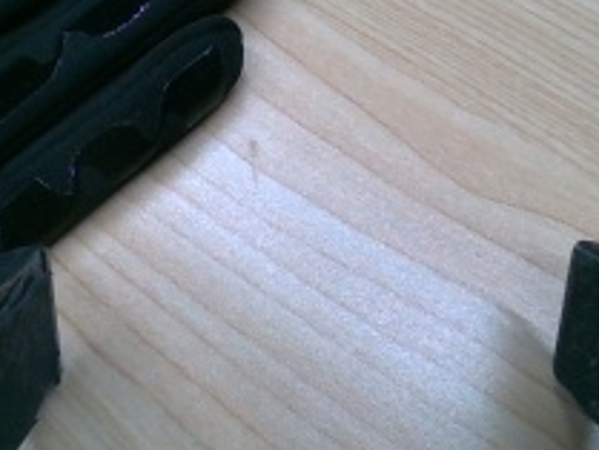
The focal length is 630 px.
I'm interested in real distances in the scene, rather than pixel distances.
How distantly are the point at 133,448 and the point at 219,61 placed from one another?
7.5 centimetres

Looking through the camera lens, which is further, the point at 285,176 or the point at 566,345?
the point at 285,176

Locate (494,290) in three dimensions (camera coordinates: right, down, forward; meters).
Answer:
(0.034, 0.012, 0.112)

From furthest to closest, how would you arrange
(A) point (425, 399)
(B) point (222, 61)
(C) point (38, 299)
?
(B) point (222, 61) → (A) point (425, 399) → (C) point (38, 299)

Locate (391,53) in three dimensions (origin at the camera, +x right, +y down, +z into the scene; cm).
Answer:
(2.0, -3.7, 13.8)

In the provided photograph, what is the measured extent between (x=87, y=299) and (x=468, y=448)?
67 mm

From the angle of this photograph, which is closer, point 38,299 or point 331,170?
point 38,299

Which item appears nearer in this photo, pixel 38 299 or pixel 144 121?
pixel 38 299

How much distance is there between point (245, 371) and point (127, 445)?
2.2 centimetres

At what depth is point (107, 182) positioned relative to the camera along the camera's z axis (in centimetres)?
11.5

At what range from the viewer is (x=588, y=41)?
143mm

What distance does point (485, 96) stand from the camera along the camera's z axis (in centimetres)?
13.4

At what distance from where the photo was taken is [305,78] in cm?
13.3

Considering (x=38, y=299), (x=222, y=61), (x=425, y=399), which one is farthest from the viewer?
(x=222, y=61)

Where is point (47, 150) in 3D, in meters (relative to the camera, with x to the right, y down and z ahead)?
(-0.047, -0.014, 0.112)

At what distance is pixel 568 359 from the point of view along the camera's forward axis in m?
0.095

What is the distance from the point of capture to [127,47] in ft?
0.407

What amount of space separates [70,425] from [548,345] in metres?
0.080

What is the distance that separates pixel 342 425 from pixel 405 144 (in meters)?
0.057

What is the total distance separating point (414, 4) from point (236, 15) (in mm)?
41

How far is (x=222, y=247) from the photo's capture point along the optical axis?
0.369ft

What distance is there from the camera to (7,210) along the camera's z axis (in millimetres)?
107

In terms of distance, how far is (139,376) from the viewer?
100mm
